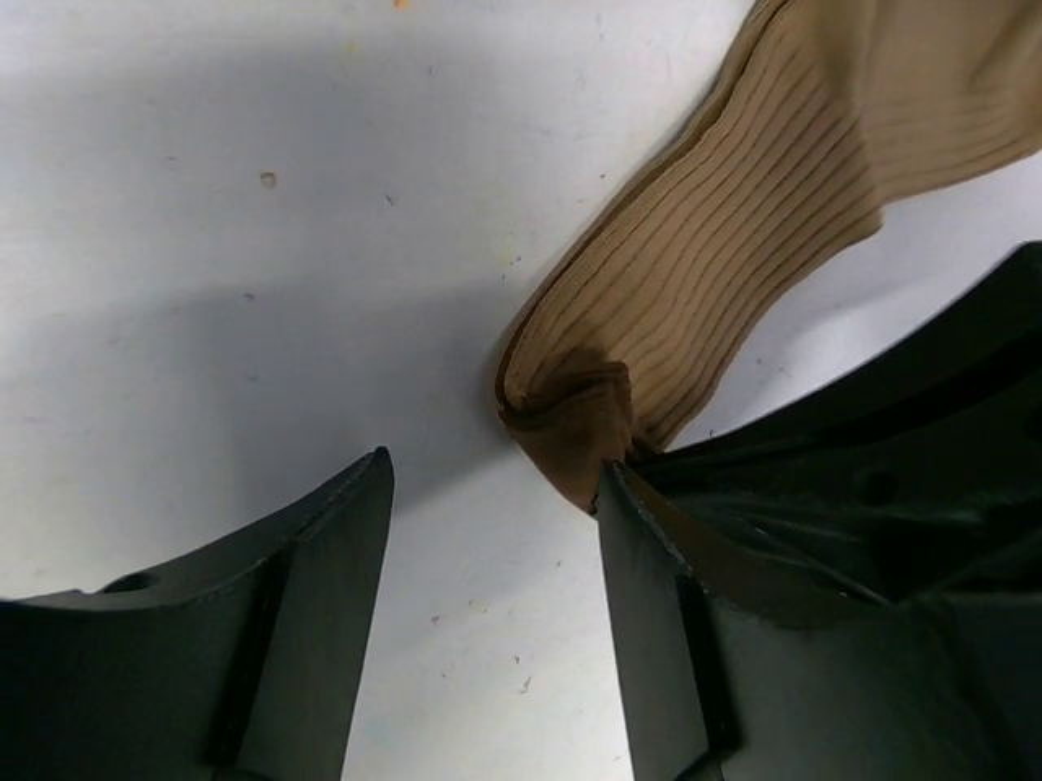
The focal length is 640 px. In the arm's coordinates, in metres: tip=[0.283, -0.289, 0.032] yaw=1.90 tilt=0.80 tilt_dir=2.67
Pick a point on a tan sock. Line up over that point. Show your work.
Tan sock: at (849, 106)
Spot straight below the gripper: (447, 439)
Gap right in the picture ~ 0.136 m
Gap up in the picture ~ 0.086 m
Picture right, in the arm's axes = (cos(yaw), sin(yaw)) = (cos(1.90), sin(1.90)) = (-0.323, 0.946)
Picture up, in the arm's axes = (-sin(yaw), cos(yaw)) = (-0.946, -0.323)
Move = gap right * picture right + gap up * picture up = 0.136 * (-0.323, 0.946) + 0.086 * (-0.946, -0.323) = (-0.125, 0.101) m
Goal = tip + move = (0.283, -0.289) + (-0.125, 0.101) = (0.158, -0.188) m
Length of the move = sqrt((-0.125)**2 + 0.101**2) = 0.161 m
Lined up before moving (within 0.02 m)? 0.161 >= 0.02, so no
